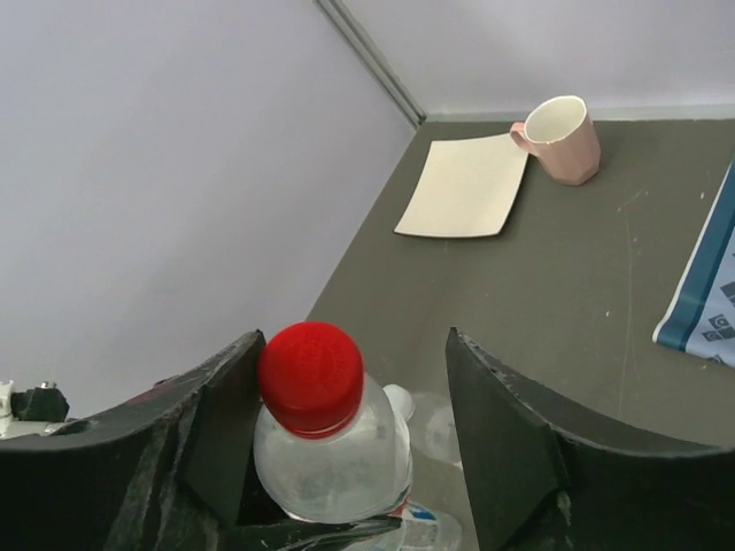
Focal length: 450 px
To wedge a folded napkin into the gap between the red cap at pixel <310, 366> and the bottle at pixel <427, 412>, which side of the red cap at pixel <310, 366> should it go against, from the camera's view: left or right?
Right.
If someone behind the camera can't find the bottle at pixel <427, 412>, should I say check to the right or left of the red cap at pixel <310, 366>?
Right.
